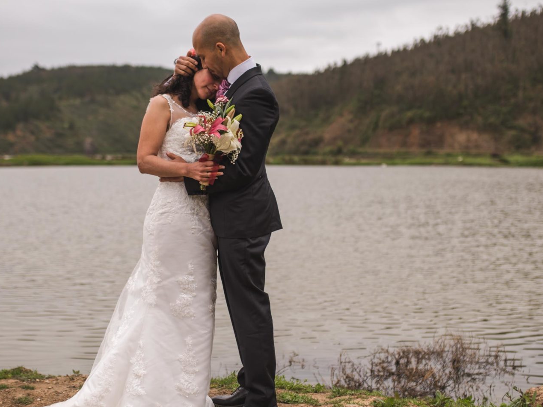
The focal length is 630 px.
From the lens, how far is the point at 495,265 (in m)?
19.9

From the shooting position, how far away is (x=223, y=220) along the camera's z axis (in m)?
5.38

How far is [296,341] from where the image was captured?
38.2 ft

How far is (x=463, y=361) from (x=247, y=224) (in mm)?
6241

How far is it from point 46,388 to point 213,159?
3.64 m

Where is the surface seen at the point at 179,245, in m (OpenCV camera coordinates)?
(-0.81, 0.37, 5.56)

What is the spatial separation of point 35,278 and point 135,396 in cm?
1344

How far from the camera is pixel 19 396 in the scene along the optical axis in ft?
21.9

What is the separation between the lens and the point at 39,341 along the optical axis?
37.6 ft

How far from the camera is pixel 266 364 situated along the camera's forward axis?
18.2 feet

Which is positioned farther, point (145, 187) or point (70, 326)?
point (145, 187)

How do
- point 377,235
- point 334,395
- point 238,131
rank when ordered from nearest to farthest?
point 238,131 < point 334,395 < point 377,235

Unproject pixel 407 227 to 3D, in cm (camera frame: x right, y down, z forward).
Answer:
(621, 111, 2914)

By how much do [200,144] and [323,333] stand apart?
7.66m

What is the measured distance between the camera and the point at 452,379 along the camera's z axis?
9.56 m

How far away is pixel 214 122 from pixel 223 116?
0.12 metres

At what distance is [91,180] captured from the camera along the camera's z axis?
78.3 metres

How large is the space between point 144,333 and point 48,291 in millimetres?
11436

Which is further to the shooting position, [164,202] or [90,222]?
[90,222]

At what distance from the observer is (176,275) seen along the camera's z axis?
5569mm

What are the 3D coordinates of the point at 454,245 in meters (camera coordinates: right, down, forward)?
(6.86, 1.58, 23.91)

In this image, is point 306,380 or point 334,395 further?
point 306,380

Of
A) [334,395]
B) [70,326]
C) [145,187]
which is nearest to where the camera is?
[334,395]
